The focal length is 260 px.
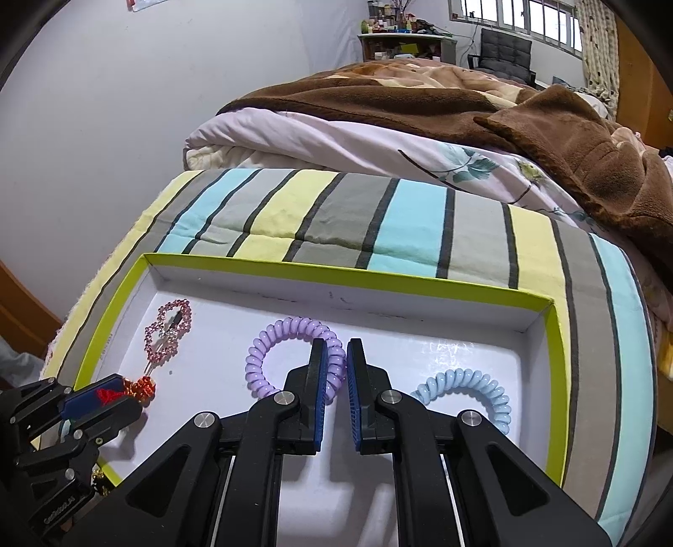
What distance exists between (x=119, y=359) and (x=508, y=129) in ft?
1.88

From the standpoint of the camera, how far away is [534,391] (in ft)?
0.31

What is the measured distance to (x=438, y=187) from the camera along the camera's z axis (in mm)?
204

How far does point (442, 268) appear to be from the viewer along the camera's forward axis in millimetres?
153

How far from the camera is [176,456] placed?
49 mm

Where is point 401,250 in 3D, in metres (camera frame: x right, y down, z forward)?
(0.044, -0.021, 0.164)

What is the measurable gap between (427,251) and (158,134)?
1268mm

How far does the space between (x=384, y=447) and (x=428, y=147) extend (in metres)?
0.37

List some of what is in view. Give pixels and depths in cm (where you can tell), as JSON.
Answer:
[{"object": "shallow green-rimmed white tray", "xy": [554, 379]}, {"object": "pink rhinestone clip", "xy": [168, 333], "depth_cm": 15.1}, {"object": "lilac coil band", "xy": [269, 358]}, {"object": "blue coil band", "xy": [475, 389]}]

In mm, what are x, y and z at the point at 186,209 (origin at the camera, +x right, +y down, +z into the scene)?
(-163, -81, 243)

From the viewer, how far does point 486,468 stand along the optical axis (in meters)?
0.04

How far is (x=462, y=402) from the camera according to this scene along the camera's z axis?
10.6 cm

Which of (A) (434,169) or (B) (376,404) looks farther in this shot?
(A) (434,169)

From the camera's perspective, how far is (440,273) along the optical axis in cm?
15.1

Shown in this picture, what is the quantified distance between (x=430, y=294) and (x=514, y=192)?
0.28m

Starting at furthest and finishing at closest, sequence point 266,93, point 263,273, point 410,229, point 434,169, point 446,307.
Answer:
point 266,93, point 434,169, point 410,229, point 263,273, point 446,307

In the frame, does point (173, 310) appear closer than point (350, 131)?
Yes

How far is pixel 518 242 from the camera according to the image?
0.16 m
